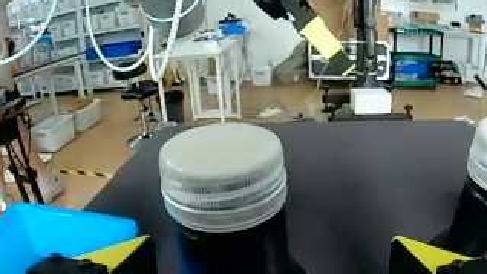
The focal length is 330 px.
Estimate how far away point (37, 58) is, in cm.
253.9
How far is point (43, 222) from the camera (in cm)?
25.7
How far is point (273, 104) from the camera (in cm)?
332.1
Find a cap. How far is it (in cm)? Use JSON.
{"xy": [224, 178], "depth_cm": 8.4}
